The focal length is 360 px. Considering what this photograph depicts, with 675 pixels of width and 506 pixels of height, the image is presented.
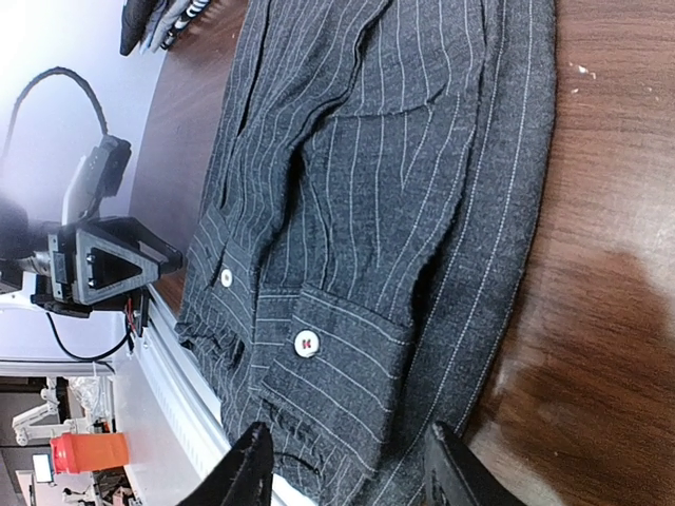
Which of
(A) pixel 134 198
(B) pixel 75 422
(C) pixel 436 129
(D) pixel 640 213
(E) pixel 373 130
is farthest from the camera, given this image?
(B) pixel 75 422

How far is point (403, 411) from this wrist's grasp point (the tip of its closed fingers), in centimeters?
2.8

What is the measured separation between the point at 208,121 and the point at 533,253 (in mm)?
308

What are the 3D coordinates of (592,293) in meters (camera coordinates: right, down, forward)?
(0.073, 0.013, 0.087)

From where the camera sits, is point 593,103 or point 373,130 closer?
point 593,103

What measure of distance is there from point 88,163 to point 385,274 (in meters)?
0.279

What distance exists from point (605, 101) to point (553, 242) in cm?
4.9

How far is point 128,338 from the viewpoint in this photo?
0.485 m

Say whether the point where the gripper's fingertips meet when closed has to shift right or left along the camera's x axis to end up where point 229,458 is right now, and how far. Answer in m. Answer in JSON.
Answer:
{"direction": "left", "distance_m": 0.028}

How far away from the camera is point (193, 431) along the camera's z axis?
28.4 centimetres

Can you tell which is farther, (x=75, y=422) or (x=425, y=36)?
(x=75, y=422)

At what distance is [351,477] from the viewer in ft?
0.406

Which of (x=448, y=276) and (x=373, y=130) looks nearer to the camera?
(x=448, y=276)

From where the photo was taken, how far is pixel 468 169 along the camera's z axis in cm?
10.8

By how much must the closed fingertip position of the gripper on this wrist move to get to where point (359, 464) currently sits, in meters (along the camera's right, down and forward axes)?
(0.004, 0.020, 0.018)

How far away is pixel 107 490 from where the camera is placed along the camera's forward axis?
2285 millimetres

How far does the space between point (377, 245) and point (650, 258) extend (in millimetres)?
96

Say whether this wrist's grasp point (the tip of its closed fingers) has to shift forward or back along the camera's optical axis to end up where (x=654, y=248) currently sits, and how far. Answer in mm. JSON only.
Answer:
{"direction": "back", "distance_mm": 18}

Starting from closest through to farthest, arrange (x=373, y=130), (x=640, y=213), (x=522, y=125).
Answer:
(x=640, y=213), (x=522, y=125), (x=373, y=130)

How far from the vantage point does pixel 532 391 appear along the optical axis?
0.097 m

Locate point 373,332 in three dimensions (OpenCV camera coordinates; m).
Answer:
(0.011, 0.028, 0.121)

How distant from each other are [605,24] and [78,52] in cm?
76.3

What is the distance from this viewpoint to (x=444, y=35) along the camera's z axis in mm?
118

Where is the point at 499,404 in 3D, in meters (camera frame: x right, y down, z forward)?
(0.053, 0.051, 0.105)

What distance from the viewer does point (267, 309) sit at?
16.5cm

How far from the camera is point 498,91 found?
0.103m

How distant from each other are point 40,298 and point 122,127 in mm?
356
